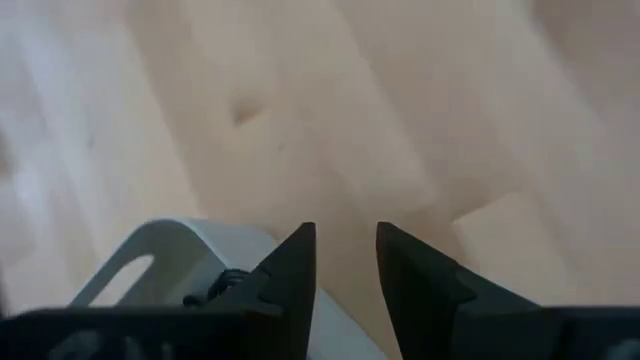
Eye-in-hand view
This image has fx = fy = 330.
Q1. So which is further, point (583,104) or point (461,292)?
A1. point (583,104)

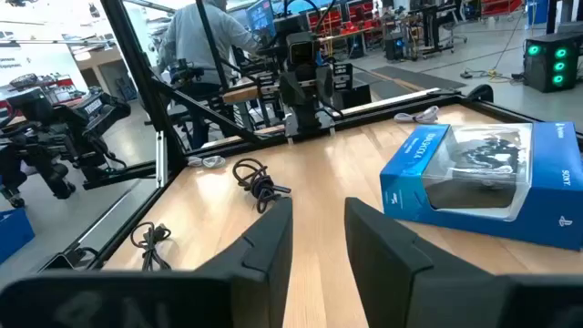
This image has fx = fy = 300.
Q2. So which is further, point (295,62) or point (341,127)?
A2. point (341,127)

